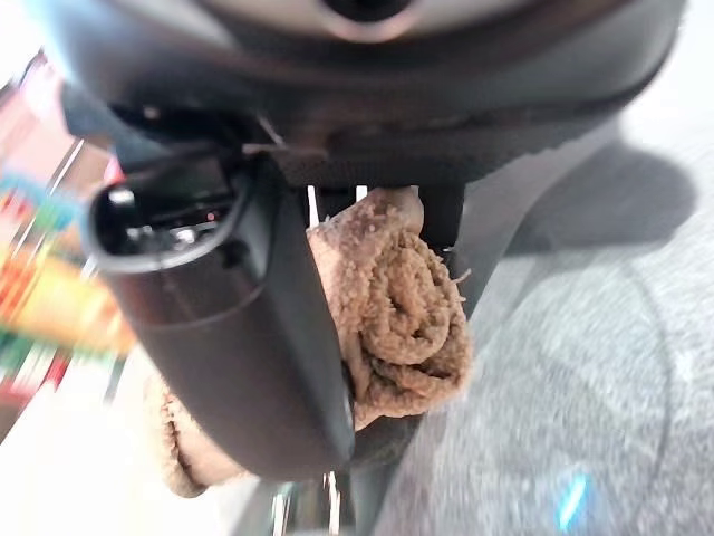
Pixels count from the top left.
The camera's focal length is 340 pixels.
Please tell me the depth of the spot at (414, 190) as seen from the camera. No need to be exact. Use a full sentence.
The estimated depth of the spot at (414, 190) from the camera is 0.09m.

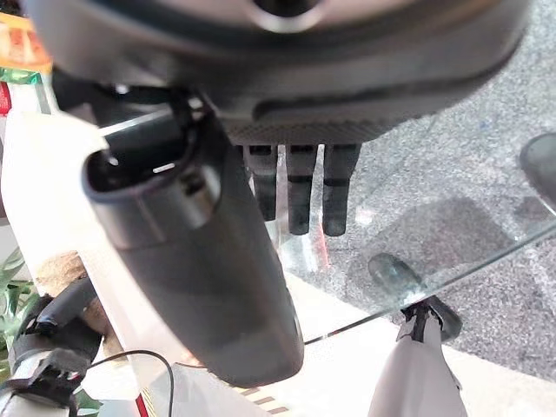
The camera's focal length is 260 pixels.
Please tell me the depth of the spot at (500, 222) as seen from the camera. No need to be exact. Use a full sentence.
The estimated depth of the spot at (500, 222) from the camera is 0.49m.

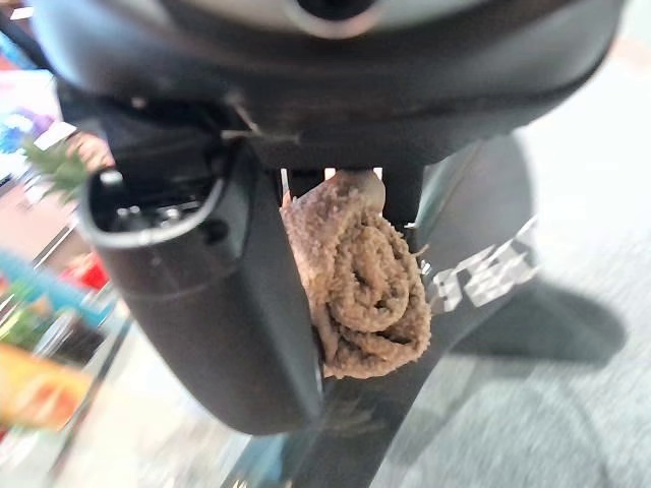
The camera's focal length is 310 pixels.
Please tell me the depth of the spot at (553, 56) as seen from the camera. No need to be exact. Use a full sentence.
The estimated depth of the spot at (553, 56) from the camera is 0.05m.

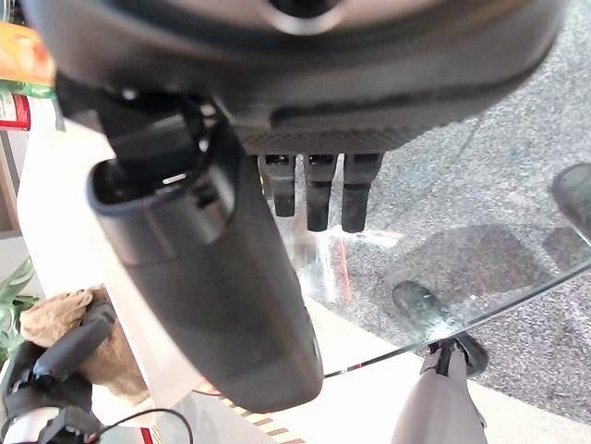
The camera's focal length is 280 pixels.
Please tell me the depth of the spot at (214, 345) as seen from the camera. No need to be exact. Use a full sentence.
The estimated depth of the spot at (214, 345) from the camera is 0.08m.

